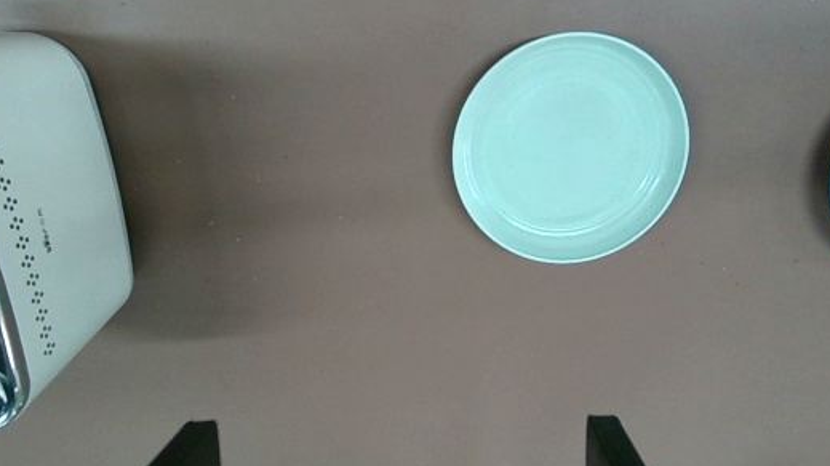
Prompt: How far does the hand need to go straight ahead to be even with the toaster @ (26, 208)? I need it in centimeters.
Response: Roughly 24.0 centimeters.

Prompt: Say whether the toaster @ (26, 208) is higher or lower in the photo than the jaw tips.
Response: Higher.

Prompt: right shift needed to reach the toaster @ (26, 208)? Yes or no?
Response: No

